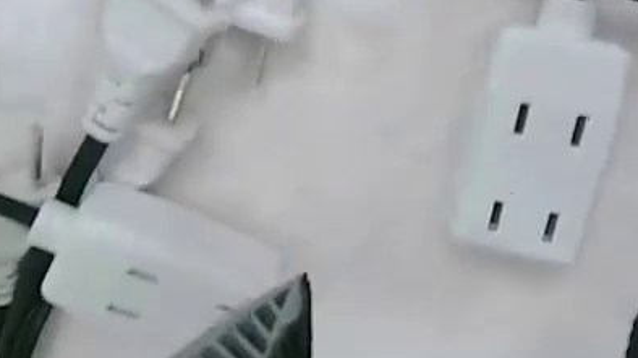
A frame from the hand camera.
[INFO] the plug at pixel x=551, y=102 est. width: 1.2 in.
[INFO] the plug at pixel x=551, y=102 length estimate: 2.4 in.
